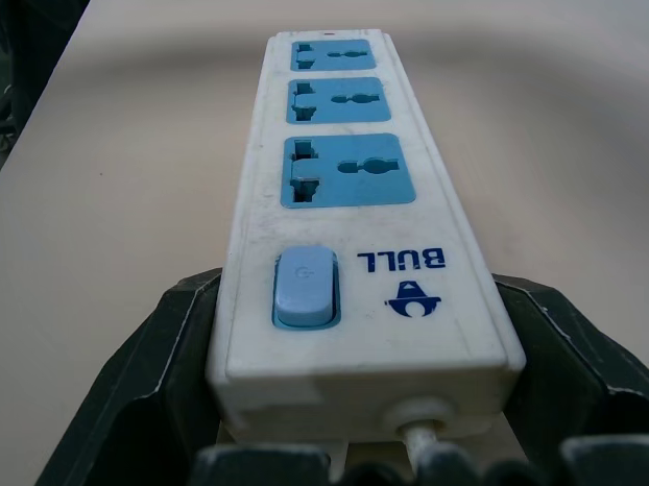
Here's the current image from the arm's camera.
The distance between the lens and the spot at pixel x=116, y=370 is 2.3 in.
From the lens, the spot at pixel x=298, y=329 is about 2.8 in away.
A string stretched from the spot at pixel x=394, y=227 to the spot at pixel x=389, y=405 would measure 1.4 in.
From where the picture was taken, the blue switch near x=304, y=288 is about 2.9 in away.
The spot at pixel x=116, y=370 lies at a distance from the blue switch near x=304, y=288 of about 1.3 in.
